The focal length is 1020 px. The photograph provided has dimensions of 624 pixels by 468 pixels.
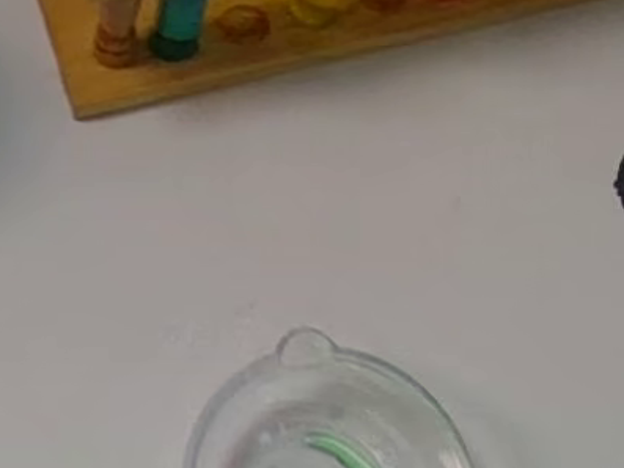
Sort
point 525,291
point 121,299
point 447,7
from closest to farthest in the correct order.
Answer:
point 121,299 → point 525,291 → point 447,7

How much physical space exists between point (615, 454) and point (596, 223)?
9.0cm

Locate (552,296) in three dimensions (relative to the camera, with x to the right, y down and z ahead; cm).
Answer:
(8.8, 2.3, 39.9)

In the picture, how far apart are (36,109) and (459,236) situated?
170 millimetres

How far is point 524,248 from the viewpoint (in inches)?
15.93

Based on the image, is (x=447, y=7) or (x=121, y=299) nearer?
(x=121, y=299)

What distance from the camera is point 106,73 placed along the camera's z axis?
15.10 inches

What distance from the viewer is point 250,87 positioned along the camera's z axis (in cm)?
40.9

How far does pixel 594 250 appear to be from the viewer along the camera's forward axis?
1.348ft

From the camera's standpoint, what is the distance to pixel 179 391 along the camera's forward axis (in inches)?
13.89

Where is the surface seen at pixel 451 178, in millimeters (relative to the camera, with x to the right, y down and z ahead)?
(53, -22, 411)

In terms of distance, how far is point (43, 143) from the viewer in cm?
37.9

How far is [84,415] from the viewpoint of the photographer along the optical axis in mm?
342

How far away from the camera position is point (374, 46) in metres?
0.422

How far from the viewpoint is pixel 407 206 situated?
402 millimetres

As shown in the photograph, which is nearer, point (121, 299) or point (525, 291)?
point (121, 299)

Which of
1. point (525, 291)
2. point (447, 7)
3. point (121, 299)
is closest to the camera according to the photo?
point (121, 299)

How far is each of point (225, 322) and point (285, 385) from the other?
31mm

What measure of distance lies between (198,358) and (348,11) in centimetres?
15.7

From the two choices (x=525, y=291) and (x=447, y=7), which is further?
(x=447, y=7)

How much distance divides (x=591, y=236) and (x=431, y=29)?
10.4 centimetres

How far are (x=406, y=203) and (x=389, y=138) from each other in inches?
1.11

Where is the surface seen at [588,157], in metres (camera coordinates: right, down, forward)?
(0.108, -0.031, 0.428)
